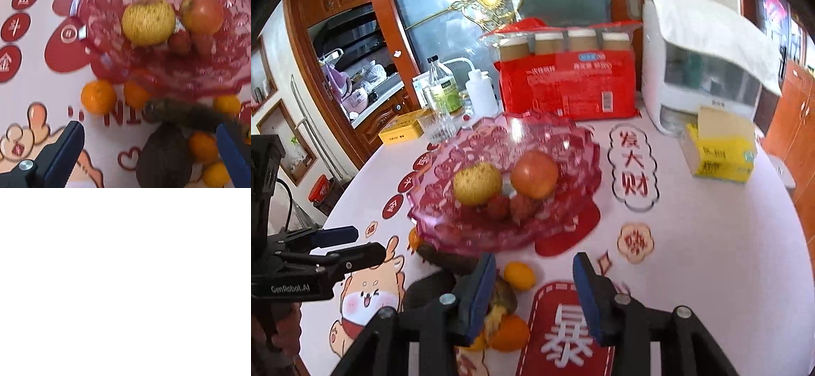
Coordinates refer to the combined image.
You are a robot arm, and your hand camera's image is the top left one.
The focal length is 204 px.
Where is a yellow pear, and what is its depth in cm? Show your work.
Position in the image: (149, 21)
Opposite edges: (121, 27), (175, 17)
Apparent size = √((175 − 121)² + (27 − 17)²) = 55 px
True size ≈ 7.0 cm
Distance from the camera = focal length × true size / apparent size = 204 × 7.0 / 55 = 26.0 cm
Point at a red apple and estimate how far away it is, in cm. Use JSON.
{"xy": [202, 12], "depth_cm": 26.9}
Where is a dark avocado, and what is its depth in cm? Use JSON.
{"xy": [164, 165], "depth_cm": 17.3}
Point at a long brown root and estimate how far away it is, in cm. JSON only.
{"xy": [189, 112], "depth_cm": 21.1}
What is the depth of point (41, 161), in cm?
7.6
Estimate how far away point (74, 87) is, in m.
0.246
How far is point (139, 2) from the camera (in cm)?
25.0
